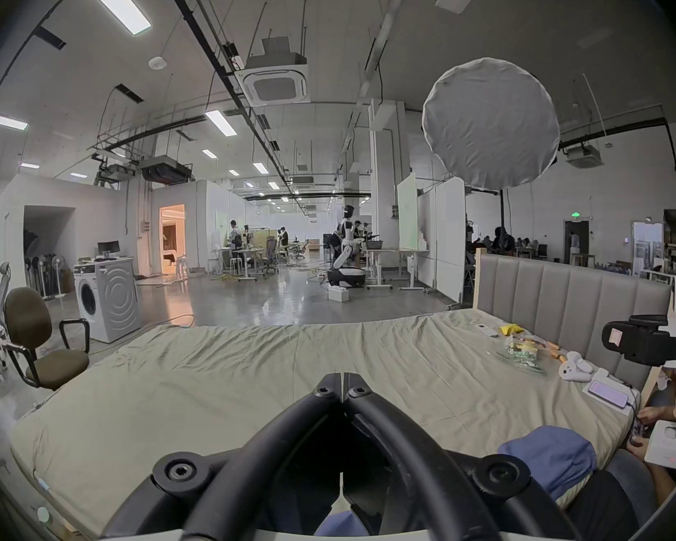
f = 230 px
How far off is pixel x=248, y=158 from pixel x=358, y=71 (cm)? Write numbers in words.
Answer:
Four hundred sixty-four centimetres
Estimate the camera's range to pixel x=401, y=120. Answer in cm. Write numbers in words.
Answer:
Five hundred seventy-nine centimetres
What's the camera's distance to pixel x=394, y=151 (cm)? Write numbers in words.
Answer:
Five hundred ninety-eight centimetres
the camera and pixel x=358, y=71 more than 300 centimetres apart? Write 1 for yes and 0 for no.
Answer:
1
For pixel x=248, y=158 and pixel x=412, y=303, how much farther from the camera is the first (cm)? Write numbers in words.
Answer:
Three hundred ninety-one centimetres
